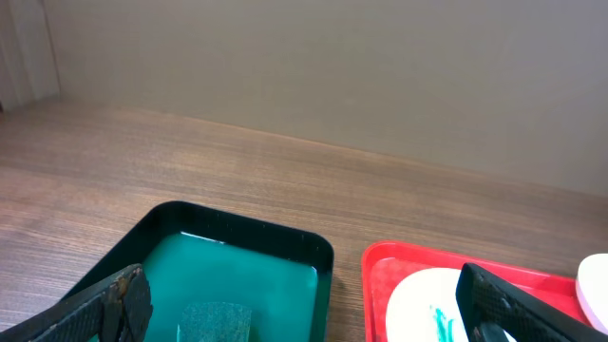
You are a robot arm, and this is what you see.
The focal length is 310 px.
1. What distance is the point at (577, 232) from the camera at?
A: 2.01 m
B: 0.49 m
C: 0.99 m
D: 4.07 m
B: 0.49 m
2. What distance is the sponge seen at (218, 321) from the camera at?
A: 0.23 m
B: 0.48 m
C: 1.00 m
A: 0.23 m
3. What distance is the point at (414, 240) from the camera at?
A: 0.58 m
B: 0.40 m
B: 0.40 m
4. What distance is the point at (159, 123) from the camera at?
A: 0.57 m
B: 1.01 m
A: 0.57 m
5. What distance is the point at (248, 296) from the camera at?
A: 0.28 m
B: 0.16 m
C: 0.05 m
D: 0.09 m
A: 0.28 m
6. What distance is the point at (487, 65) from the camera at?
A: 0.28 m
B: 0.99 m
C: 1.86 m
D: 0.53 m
D: 0.53 m
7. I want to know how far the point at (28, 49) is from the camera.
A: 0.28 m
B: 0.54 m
B: 0.54 m
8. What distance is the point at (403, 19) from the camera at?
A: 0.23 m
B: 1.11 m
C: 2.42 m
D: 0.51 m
D: 0.51 m
